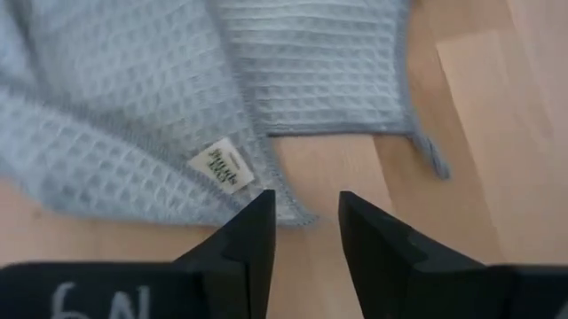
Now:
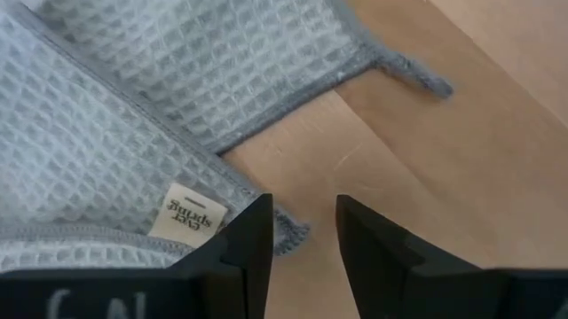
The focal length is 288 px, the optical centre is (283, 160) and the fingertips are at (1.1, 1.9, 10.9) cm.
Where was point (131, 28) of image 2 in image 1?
[253, 10]
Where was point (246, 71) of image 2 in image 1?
[320, 88]
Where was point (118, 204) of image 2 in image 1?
[166, 130]
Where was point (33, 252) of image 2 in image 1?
[77, 129]
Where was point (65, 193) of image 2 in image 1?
[126, 97]
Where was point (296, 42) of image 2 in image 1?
[366, 90]
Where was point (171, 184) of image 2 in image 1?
[223, 138]
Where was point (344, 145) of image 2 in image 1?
[360, 177]
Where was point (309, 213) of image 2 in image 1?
[317, 208]
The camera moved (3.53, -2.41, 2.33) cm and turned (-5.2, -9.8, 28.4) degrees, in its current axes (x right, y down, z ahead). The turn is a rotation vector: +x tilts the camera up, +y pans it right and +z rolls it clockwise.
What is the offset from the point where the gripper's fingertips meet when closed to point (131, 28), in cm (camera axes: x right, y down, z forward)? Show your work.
Same point in image 1: (253, 10)
Lens distortion: small
With the camera's turn undone = (253, 10) rotated by (5.2, 9.8, -28.4) degrees = (224, 2)
Disparity in x = 224 - 131 = 93 px
Pixels from centre = 224 - 283 = -59 px
Depth = (focal length * move right - pixels from centre * move ahead) / disparity = (288 * 3.53 - (-59) * 2.33) / 93 = (1016.64 - (-137.47)) / 93 = 1154.11 / 93 = 12.4 cm
Right of the camera = (x - centre x) * depth / focal length = (131 - 283) * 12.4 / 288 = -6.5 cm
Down from the camera = (y - centre y) * depth / focal length = (28 - 160) * 12.4 / 288 = -5.7 cm
From the fingertips = (right, down, depth) - fingertips = (-6.5, -5.7, 12.4) - (1.1, 1.9, 10.9) = (-7.6, -7.6, 1.5) cm
Between the fingers? no
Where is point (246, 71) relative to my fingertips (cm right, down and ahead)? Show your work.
Same point in image 1: (320, 88)
Lens distortion: small
With the camera's turn undone = (320, 88) rotated by (5.2, 9.8, -28.4) degrees = (323, 36)
Disparity in x = 323 - 246 = 77 px
Pixels from centre = 323 - 283 = 40 px
Depth = (focal length * move right - pixels from centre * move ahead) / disparity = (288 * 3.53 - 40 * 2.33) / 77 = (1016.64 - 93.2) / 77 = 923.44 / 77 = 12.0 cm
Right of the camera = (x - centre x) * depth / focal length = (246 - 283) * 12.0 / 288 = -1.5 cm
Down from the camera = (y - centre y) * depth / focal length = (71 - 160) * 12.0 / 288 = -3.7 cm
From the fingertips = (right, down, depth) - fingertips = (-1.5, -3.7, 12.0) - (1.1, 1.9, 10.9) = (-2.6, -5.6, 1.1) cm
Between the fingers? no
